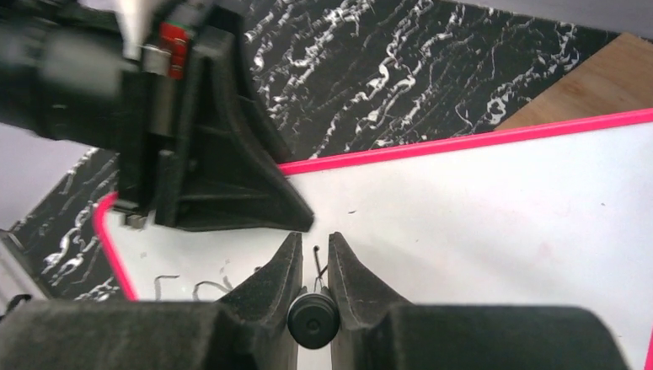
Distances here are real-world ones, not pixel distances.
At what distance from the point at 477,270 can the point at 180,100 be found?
18.9cm

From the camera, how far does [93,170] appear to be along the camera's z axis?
0.604 meters

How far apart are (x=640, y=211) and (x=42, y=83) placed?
30.4cm

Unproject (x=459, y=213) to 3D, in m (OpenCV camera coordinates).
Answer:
(0.077, 0.017, 0.212)

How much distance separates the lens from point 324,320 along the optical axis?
9.4 cm

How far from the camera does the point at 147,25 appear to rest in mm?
125

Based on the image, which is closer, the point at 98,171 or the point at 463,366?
the point at 463,366

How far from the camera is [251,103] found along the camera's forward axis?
0.616 feet

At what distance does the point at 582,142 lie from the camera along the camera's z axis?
0.194 m

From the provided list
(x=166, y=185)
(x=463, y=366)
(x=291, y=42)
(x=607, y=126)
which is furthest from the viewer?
(x=291, y=42)

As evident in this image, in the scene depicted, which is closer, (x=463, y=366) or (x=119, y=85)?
(x=463, y=366)

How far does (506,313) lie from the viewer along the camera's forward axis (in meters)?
0.034

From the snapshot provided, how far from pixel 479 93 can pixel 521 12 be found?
0.166 meters

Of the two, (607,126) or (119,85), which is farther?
(607,126)

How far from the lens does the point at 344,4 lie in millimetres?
654

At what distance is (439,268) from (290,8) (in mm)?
614

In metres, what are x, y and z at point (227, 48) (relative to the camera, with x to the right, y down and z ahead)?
(-0.037, -0.051, 0.136)

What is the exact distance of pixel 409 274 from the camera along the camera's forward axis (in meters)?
0.226

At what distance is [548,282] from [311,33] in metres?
0.549

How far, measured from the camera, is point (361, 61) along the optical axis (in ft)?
1.896

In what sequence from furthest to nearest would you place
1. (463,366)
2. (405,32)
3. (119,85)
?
(405,32), (119,85), (463,366)

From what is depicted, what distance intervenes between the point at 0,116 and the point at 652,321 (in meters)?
0.367

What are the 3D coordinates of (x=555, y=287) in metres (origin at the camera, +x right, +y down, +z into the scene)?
(0.141, 0.063, 0.224)
